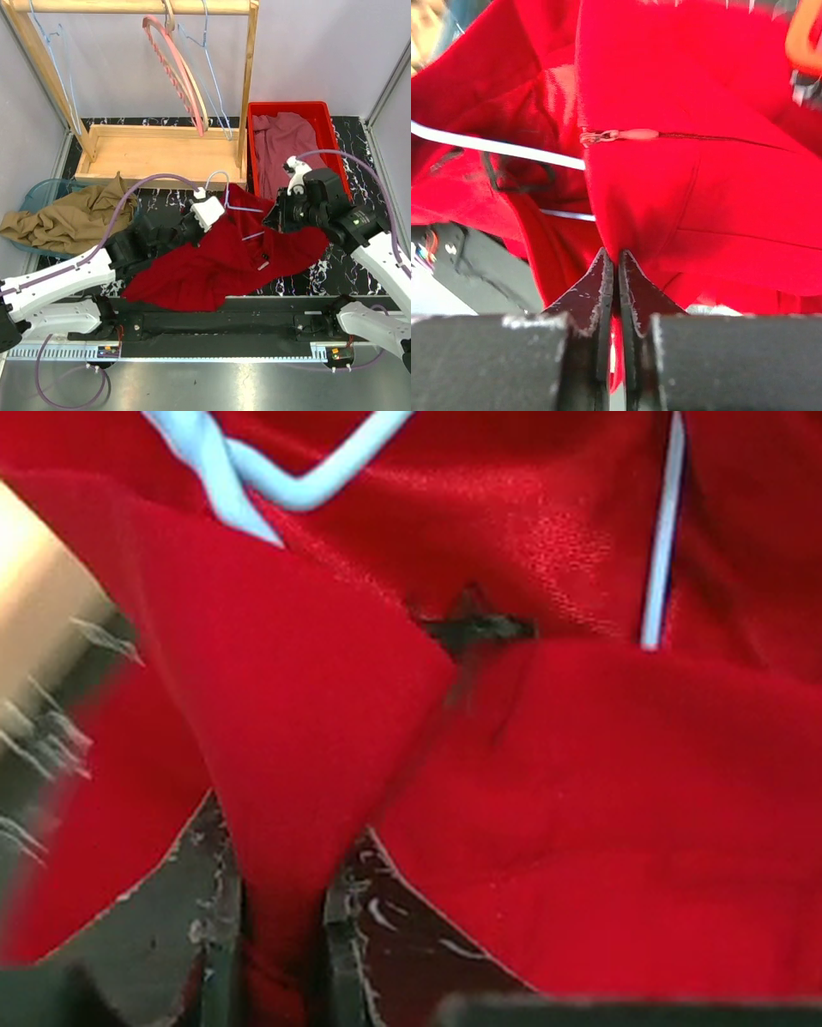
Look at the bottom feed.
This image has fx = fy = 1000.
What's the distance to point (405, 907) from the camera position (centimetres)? Approximately 10.0 cm.
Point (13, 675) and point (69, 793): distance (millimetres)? Approximately 60 mm.
